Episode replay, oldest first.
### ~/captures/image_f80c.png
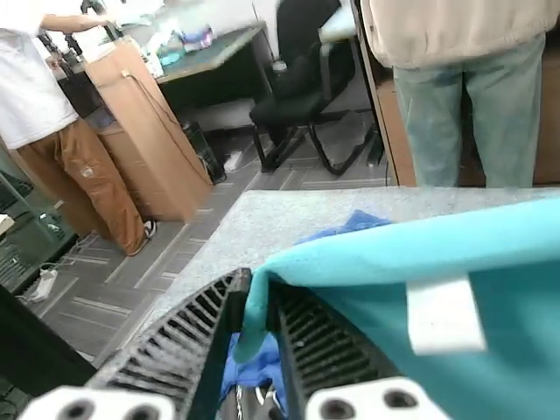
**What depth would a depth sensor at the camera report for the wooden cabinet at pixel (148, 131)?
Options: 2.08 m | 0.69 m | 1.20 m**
2.08 m

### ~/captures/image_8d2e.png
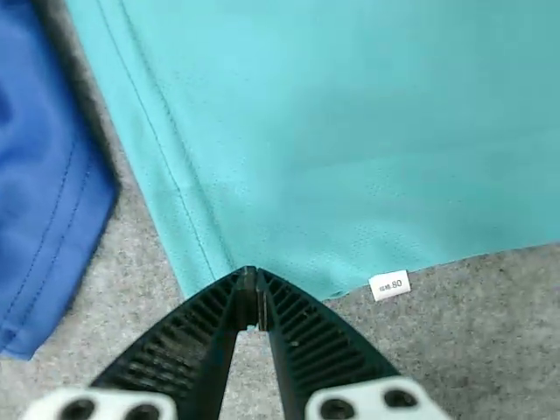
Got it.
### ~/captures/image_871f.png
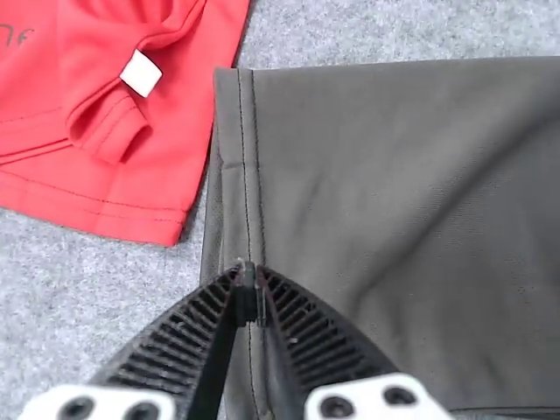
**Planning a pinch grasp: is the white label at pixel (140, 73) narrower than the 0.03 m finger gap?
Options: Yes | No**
Yes

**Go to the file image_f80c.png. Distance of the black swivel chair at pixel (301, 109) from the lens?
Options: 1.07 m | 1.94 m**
1.94 m

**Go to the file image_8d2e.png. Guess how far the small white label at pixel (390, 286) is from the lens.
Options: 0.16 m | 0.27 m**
0.16 m

